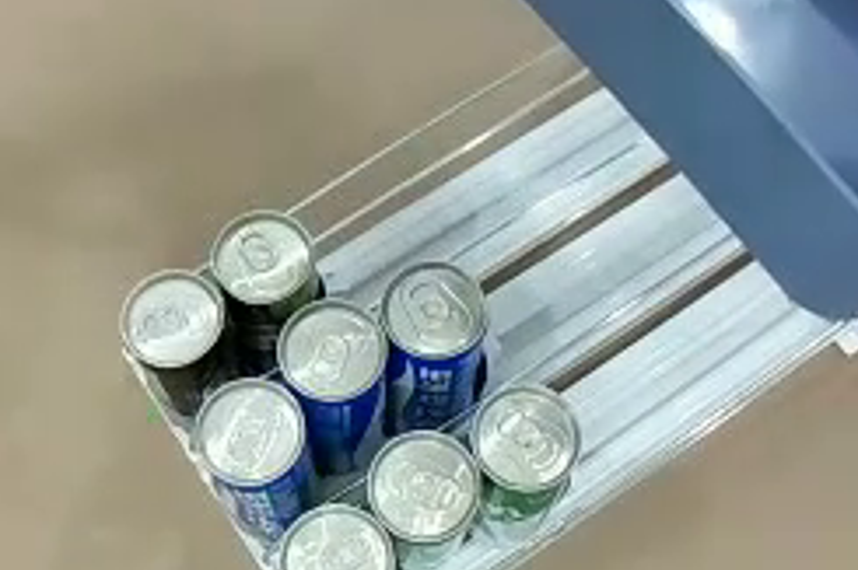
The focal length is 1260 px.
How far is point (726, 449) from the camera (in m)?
0.716
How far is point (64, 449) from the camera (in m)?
0.729
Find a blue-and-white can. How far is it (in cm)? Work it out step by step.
Location: (436, 312)
Edges: (390, 347), (485, 347)
Size in pixels = 485 - 390 = 95 px
Actual size: about 4.5 cm
Depth = focal length * actual size / size in pixels = 1260 * 4.5 / 95 = 59.7 cm
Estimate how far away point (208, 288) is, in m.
0.625
